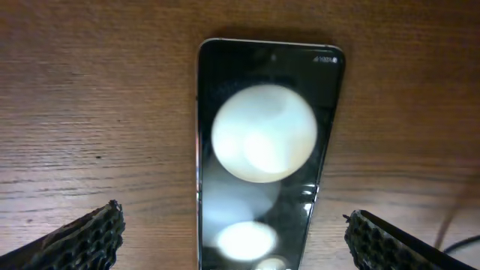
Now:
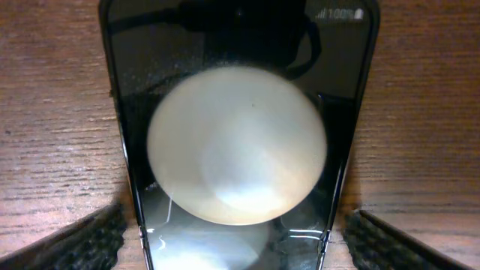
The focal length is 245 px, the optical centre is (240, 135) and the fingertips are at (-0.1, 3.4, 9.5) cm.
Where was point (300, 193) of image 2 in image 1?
[300, 160]
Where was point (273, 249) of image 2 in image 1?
[282, 200]
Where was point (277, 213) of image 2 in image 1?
[285, 174]
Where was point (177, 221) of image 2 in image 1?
[223, 180]
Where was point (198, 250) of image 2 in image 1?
[234, 200]
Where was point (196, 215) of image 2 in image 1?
[236, 176]
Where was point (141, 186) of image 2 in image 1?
[206, 156]
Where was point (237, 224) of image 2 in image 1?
[261, 181]
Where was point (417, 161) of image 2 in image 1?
[368, 143]
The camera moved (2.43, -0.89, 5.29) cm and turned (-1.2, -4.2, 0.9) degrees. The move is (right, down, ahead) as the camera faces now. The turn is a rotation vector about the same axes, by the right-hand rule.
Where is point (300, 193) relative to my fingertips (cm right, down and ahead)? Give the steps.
In image 1: (300, 160)
Lens distortion: small
Corrected for the turn = (300, 160) rotated by (1.2, 4.2, -0.9) degrees = (320, 154)
Shift in y = 154 − 193 = -39 px
Pixels from centre = 154 − 135 = 19 px
Depth = (focal length × move down − pixels from centre × move ahead) ÷ shift = (245 × (-0.89) − 19 × 5.29) ÷ (-39) = (-218.05 − 100.51) ÷ (-39) = -318.56 ÷ (-39) = 8.2 cm
Right of the camera = (x − centre x) × depth ÷ focal length = (300 − 240) × 8.2 ÷ 245 = 2.0 cm
Down from the camera = (y − centre y) × depth ÷ focal length = (193 − 135) × 8.2 ÷ 245 = 1.9 cm
From the fingertips = (right, down, depth) − fingertips = (2.0, 1.9, 8.2) − (-0.1, 3.4, 9.5) = (2.1, -1.5, -1.3) cm
If I closed now, would that point be between the fingertips? no
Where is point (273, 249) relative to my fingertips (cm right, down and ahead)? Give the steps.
In image 1: (282, 200)
Lens distortion: small
Corrected for the turn = (282, 200) rotated by (1.2, 4.2, -0.9) degrees = (301, 195)
Shift in y = 195 − 249 = -54 px
Pixels from centre = 195 − 135 = 60 px
Depth = (focal length × move down − pixels from centre × move ahead) ÷ shift = (245 × (-0.89) − 60 × 5.29) ÷ (-54) = (-218.05 − 317.4) ÷ (-54) = -535.45 ÷ (-54) = 9.9 cm
Right of the camera = (x − centre x) × depth ÷ focal length = (273 − 240) × 9.9 ÷ 245 = 1.3 cm
Down from the camera = (y − centre y) × depth ÷ focal length = (249 − 135) × 9.9 ÷ 245 = 4.6 cm
From the fingertips = (right, down, depth) − fingertips = (1.3, 4.6, 9.9) − (-0.1, 3.4, 9.5) = (1.4, 1.2, 0.4) cm
If I closed now, would that point be between the fingertips? maybe
